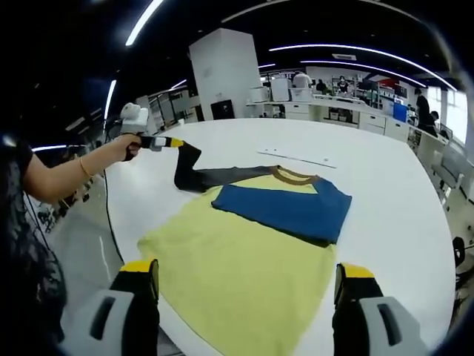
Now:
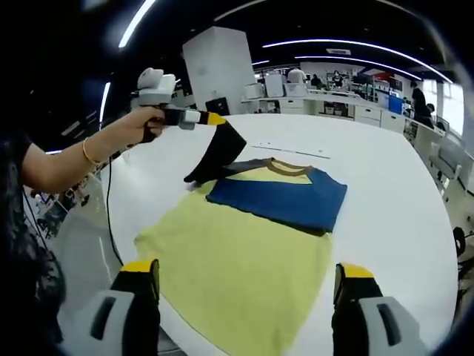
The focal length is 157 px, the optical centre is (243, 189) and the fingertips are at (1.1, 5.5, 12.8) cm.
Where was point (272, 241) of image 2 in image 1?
[276, 250]
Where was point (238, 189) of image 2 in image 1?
[244, 196]
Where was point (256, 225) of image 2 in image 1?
[261, 234]
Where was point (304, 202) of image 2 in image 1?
[309, 212]
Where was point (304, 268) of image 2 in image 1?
[307, 278]
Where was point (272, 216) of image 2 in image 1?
[278, 226]
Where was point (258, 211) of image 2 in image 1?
[263, 220]
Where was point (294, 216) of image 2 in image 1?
[299, 226]
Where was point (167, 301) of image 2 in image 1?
[167, 302]
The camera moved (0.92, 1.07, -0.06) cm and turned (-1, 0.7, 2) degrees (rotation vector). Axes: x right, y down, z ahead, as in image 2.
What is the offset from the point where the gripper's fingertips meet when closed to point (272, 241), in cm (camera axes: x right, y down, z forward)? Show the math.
Same point in image 1: (276, 250)
Lens distortion: small
Corrected for the turn = (276, 250) rotated by (1, -0.7, -2) degrees = (276, 246)
Parallax in y = 246 - 241 = 5 px, too small to triangulate
Estimated depth ≈ 24.8 cm
Right of the camera ≈ 4.8 cm
Down from the camera ≈ 8.6 cm
From the fingertips = (right, down, depth) - fingertips = (4.8, 8.6, 24.8) - (1.1, 5.5, 12.8) = (3.7, 3.1, 12.0) cm
Between the fingers? no
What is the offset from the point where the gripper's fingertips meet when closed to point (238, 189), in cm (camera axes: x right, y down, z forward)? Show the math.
Same point in image 1: (244, 196)
Lens distortion: small
Corrected for the turn = (244, 196) rotated by (1, -0.7, -2) degrees = (242, 193)
Parallax in x = 242 - 238 = 4 px, too small to triangulate
Estimated depth ≈ 37.1 cm
Right of the camera = (x - centre x) · depth / focal length = (238 - 243) · 37.1 / 157 = -1.2 cm
Down from the camera = (y - centre y) · depth / focal length = (189 - 189) · 37.1 / 157 = 0.0 cm
From the fingertips = (right, down, depth) - fingertips = (-1.2, 0.0, 37.1) - (1.1, 5.5, 12.8) = (-2.3, -5.5, 24.3) cm
Between the fingers? no
